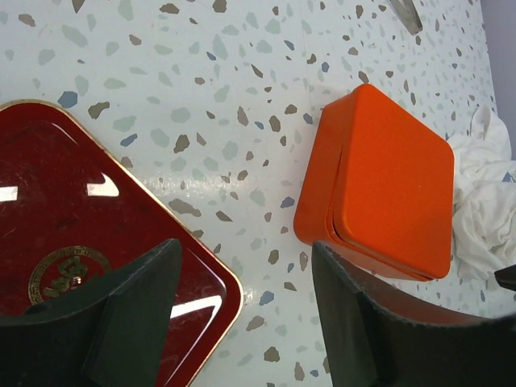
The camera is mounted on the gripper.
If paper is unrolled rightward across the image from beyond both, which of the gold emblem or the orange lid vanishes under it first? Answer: the gold emblem
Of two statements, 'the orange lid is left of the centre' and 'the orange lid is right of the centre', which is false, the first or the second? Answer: the first
